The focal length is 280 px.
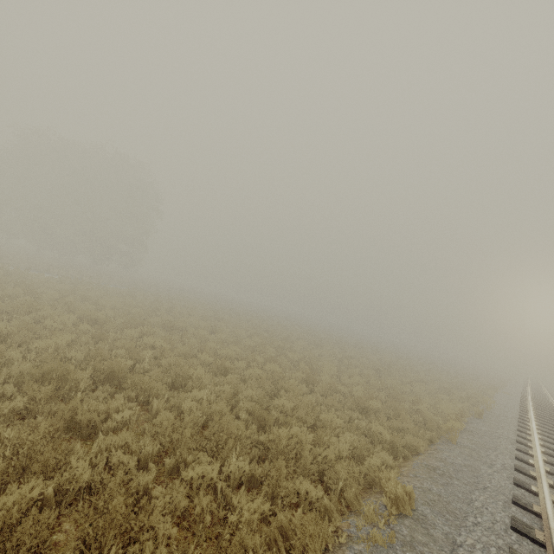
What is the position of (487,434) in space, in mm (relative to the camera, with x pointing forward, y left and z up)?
(9656, -7348, -5477)

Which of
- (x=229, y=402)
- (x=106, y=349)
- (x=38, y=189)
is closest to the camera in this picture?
(x=229, y=402)

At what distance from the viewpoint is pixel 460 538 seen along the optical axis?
3961 millimetres

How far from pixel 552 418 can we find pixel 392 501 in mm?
17784

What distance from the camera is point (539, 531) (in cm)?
434

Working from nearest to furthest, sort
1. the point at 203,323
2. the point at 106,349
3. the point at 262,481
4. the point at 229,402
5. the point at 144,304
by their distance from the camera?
the point at 262,481 < the point at 229,402 < the point at 106,349 < the point at 203,323 < the point at 144,304

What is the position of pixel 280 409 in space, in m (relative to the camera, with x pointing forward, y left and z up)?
(7.50, -0.08, -3.60)

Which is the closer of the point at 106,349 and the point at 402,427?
the point at 106,349

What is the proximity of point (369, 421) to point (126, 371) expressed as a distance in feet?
24.0

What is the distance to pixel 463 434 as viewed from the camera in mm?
9039

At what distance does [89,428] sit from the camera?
4773mm

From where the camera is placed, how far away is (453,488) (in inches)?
211

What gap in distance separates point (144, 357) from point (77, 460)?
4843 millimetres

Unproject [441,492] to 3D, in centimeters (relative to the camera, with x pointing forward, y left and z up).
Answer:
(512, -305, -398)

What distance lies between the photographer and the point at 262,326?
79.9ft

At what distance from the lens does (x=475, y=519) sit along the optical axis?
14.5 feet

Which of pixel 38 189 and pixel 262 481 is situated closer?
pixel 262 481

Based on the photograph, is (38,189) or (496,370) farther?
(496,370)
